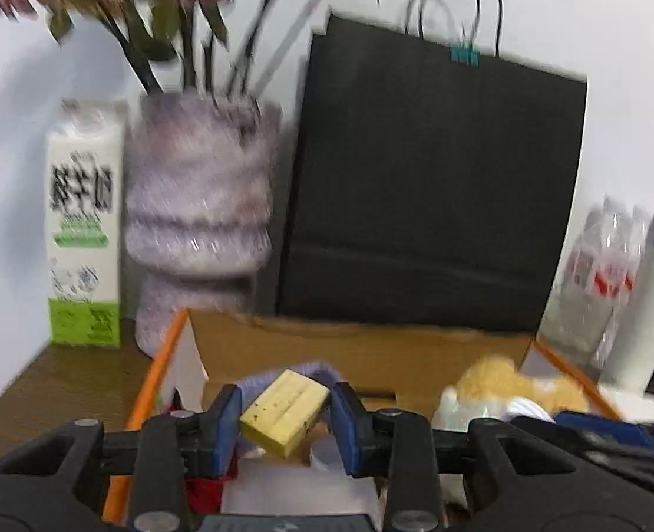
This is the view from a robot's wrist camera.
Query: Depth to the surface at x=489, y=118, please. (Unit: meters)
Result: It's about 0.358 m away.
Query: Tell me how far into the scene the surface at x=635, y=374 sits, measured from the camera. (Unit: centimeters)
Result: Maybe 40.4 cm.
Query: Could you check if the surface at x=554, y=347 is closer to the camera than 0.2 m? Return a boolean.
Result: False
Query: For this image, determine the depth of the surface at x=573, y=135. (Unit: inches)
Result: The camera is 13.7 in from the surface at x=573, y=135.
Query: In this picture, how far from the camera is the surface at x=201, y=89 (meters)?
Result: It's roughly 0.315 m from the lens.
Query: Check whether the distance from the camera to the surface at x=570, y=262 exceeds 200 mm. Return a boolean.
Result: True
